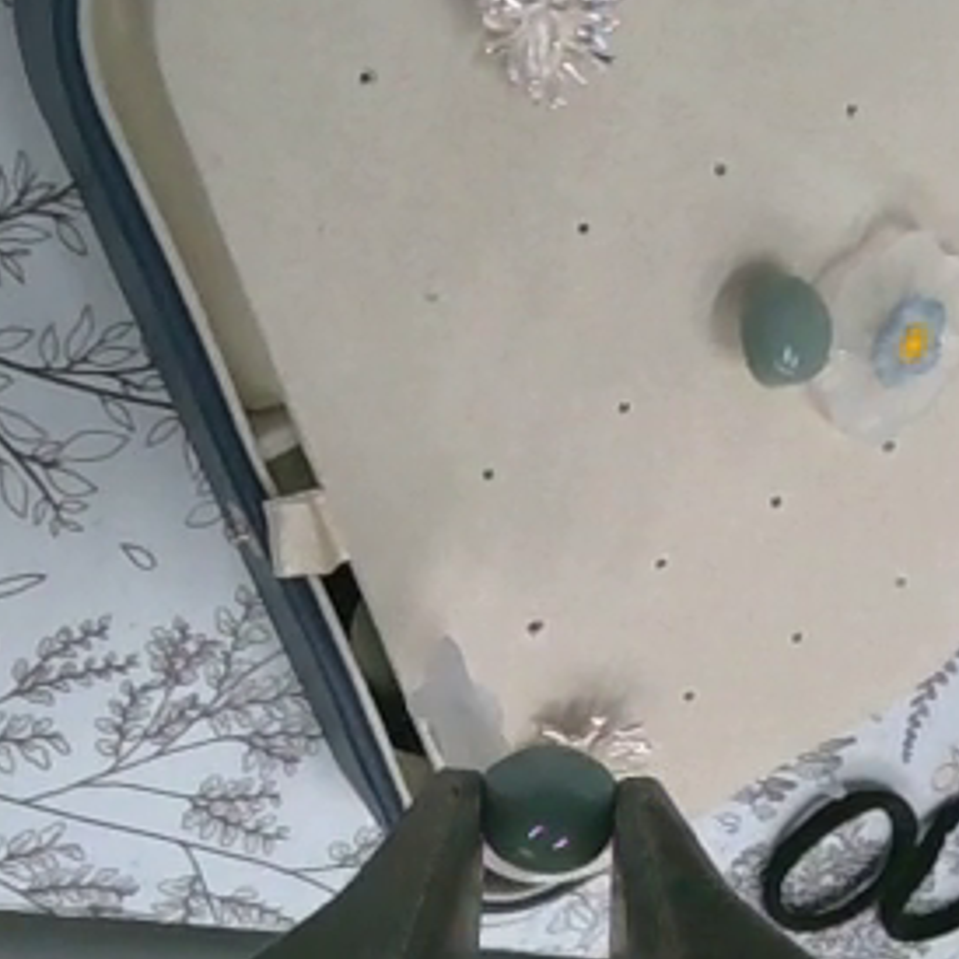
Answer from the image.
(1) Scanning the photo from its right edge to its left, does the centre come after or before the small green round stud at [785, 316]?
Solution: after
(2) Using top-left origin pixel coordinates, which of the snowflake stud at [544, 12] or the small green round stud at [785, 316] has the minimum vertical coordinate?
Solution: the snowflake stud
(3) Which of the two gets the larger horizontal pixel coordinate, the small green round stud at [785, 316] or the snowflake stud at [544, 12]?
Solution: the small green round stud
